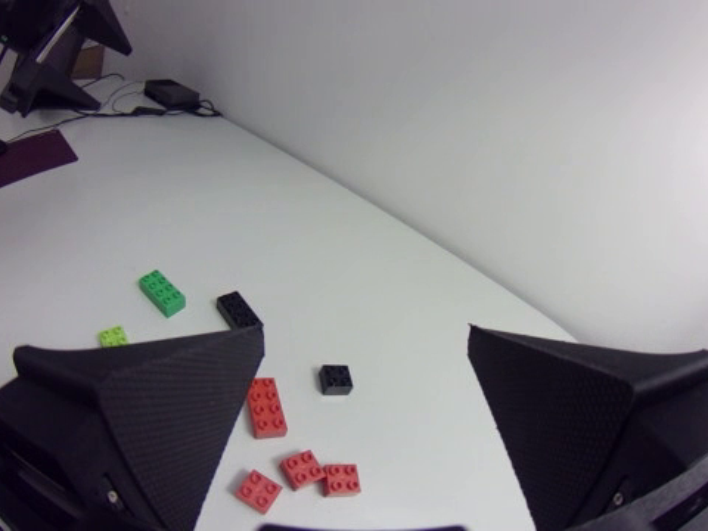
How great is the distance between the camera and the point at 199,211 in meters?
0.548

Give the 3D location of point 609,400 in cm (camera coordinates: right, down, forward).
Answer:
(4.6, 2.5, 4.4)

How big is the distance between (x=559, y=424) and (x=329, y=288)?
1.508 feet

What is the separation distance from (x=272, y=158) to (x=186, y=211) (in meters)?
0.351

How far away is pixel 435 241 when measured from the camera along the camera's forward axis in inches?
30.19

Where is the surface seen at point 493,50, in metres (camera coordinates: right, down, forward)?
(0.272, -0.423, 0.523)

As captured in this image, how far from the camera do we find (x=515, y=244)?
668mm

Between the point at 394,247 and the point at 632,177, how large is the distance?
20.49 inches

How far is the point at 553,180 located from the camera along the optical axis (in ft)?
1.875

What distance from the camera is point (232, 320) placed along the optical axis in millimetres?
381

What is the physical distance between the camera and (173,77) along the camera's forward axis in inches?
40.28

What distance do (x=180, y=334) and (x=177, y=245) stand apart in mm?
169

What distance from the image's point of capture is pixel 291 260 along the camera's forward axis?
533 millimetres

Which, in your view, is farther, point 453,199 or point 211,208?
point 453,199

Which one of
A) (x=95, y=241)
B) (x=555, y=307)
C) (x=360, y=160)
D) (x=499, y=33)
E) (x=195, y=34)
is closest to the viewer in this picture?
(x=95, y=241)

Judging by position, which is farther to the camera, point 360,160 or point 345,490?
point 360,160

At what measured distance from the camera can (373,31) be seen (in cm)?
62.4

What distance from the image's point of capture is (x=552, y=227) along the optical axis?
2.001 ft

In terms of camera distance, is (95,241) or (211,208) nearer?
(95,241)

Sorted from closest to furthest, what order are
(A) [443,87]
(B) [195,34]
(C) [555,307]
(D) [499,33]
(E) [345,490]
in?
(E) [345,490], (D) [499,33], (A) [443,87], (C) [555,307], (B) [195,34]

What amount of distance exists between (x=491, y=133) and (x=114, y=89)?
1.315 metres

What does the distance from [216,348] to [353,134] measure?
0.760 m

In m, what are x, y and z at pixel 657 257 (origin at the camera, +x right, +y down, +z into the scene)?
(0.639, -0.007, 0.495)
